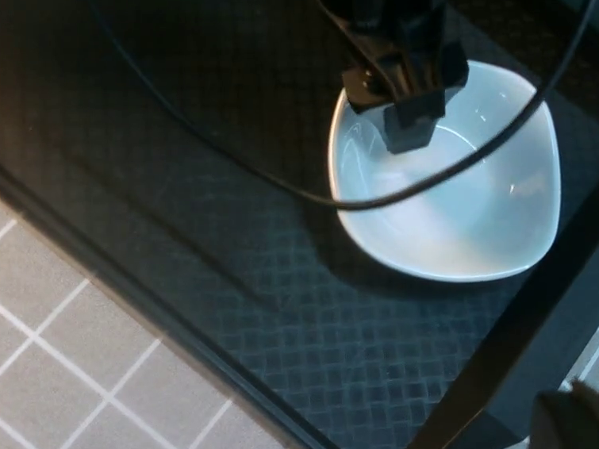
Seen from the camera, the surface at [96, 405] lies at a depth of 0.351 m.
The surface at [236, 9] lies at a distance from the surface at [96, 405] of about 0.230 m.
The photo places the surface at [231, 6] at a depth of 0.419 m.
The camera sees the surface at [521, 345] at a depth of 0.376 m.
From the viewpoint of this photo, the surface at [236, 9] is 0.419 m away.
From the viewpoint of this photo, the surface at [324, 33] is 0.422 m away.
